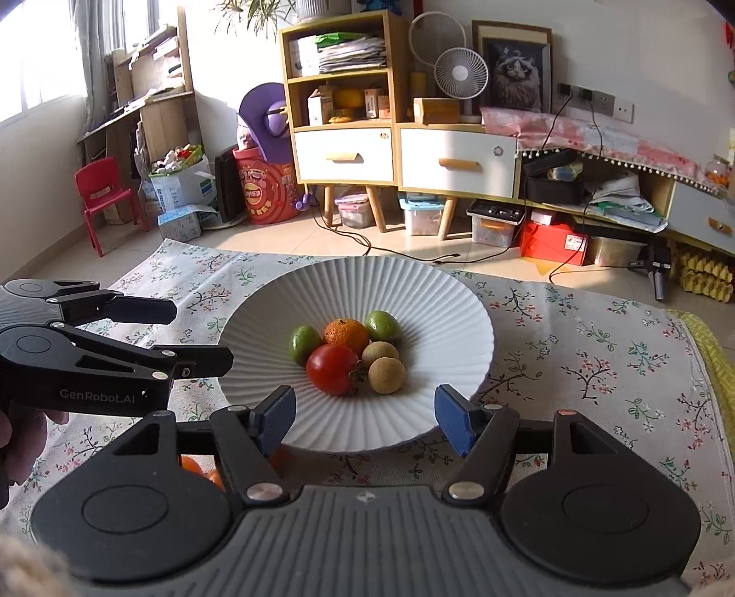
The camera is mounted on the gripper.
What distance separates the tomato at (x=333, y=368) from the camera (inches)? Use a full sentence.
The distance from the camera to the tomato at (x=333, y=368) is 9.0 in.
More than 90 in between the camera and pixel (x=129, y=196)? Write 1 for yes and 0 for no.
0
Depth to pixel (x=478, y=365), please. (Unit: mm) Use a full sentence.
Measured from the camera, pixel (x=478, y=365) is 213 mm away.
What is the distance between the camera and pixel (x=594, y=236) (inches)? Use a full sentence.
The range from the camera to pixel (x=594, y=236) is 34.6 in.
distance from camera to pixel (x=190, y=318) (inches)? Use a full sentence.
The distance between the lens and pixel (x=190, y=318) is 13.2 in.
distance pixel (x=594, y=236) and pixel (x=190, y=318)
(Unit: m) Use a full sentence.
The 3D distance between pixel (x=594, y=236) and pixel (x=190, y=318) comes to 1.087 m.
